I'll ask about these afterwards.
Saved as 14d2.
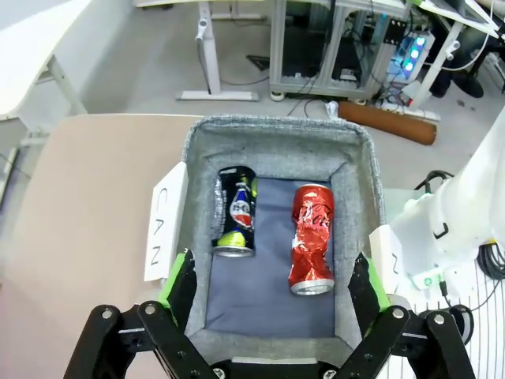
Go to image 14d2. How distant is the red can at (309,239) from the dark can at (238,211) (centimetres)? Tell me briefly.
Approximately 9.3 cm.
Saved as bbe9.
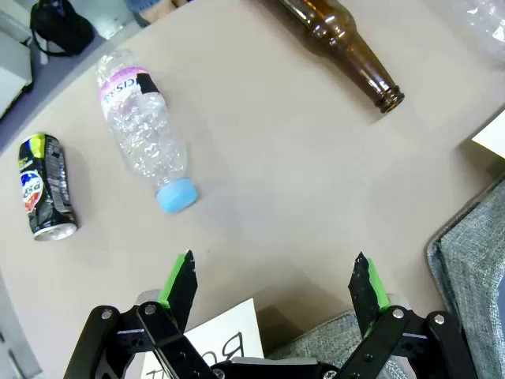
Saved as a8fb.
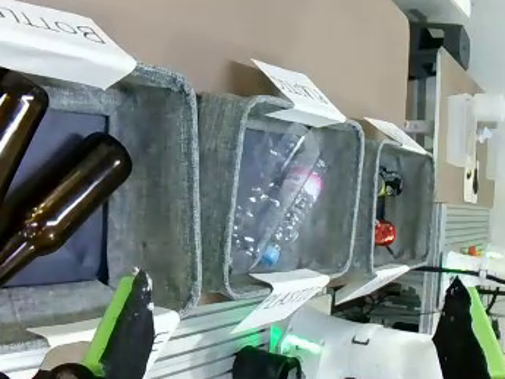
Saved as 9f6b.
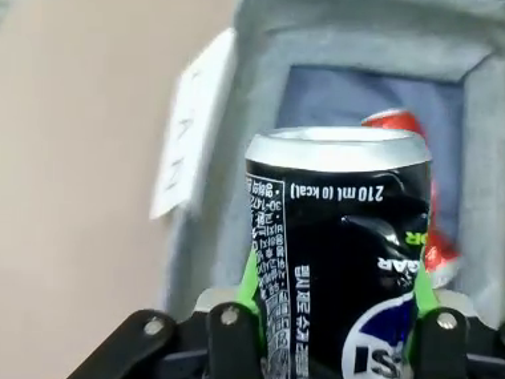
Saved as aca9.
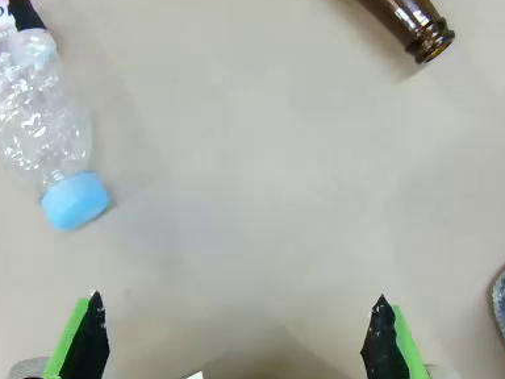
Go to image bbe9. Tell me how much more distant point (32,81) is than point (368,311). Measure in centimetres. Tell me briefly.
130.9 cm more distance.
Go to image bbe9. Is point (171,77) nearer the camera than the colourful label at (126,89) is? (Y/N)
N.
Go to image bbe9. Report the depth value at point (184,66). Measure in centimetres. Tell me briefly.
Point (184,66) sits about 27.1 cm away.
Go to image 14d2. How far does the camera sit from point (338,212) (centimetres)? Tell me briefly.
Around 37.9 cm.
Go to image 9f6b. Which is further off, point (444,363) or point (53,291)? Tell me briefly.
Point (53,291), by depth.
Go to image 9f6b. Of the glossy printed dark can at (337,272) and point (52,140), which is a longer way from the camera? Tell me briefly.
Probably point (52,140).
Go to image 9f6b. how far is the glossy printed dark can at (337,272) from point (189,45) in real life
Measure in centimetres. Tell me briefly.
Just about 39.5 cm.
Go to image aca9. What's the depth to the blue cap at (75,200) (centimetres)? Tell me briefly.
Roughly 21.4 cm from the viewpoint.
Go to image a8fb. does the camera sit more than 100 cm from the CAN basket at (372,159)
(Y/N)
N.
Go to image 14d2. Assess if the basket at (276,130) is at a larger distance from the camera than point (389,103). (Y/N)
N.
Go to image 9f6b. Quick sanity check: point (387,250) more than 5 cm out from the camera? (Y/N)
Y.
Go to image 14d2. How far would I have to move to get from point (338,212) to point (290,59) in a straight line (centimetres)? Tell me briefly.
Somewhere around 136.4 cm.
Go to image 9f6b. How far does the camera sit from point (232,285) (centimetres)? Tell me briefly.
It's about 36.6 cm away.
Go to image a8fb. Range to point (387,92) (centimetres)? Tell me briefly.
It's about 106.4 cm away.
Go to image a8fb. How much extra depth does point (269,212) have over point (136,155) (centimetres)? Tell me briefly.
Around 22.8 cm, I think.
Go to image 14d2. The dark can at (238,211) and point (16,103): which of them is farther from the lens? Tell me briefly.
Looks like point (16,103).
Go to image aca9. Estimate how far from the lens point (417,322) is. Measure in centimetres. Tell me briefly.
Its depth is about 23.4 cm.
